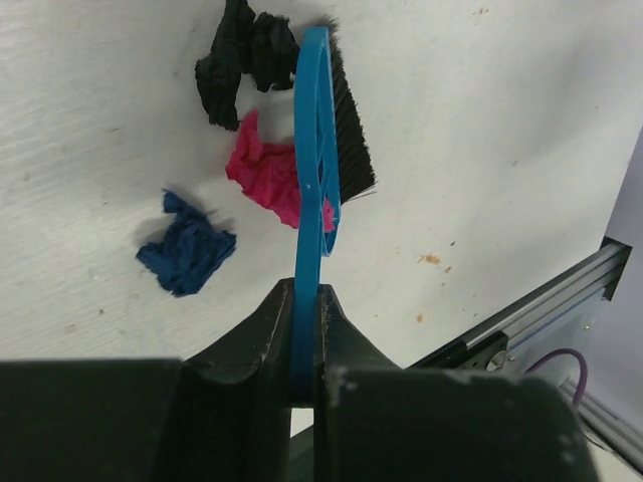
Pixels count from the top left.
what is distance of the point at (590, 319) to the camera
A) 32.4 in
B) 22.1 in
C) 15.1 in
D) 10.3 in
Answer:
B
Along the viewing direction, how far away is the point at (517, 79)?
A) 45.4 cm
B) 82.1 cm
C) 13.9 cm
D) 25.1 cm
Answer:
D
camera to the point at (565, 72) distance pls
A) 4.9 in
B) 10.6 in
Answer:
B
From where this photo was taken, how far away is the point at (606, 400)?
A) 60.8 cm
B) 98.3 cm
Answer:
A
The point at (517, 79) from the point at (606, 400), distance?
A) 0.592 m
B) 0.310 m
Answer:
A
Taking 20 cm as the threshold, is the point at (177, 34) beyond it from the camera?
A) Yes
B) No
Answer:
B
